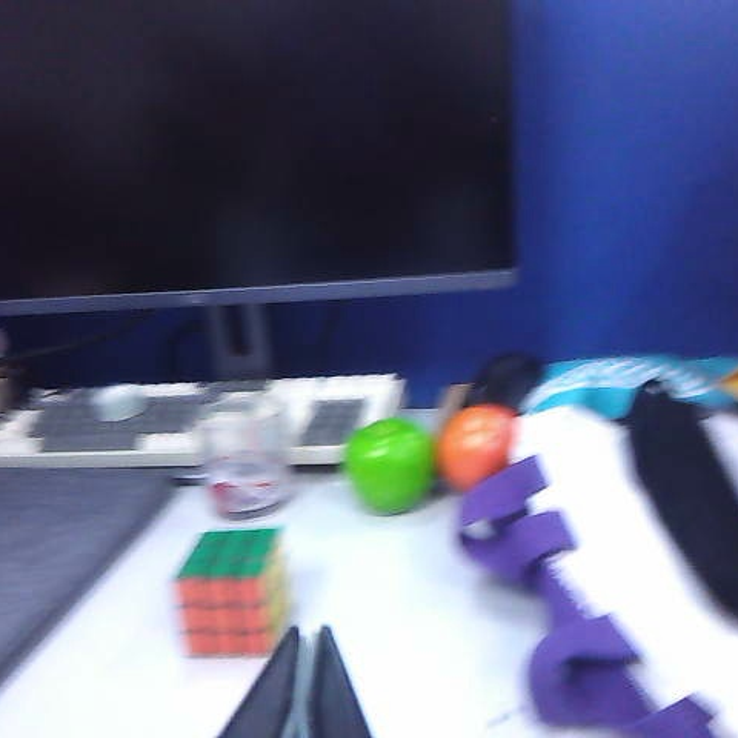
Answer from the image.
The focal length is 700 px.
1. Verify: width of the cube > 3.9 centimeters?
yes
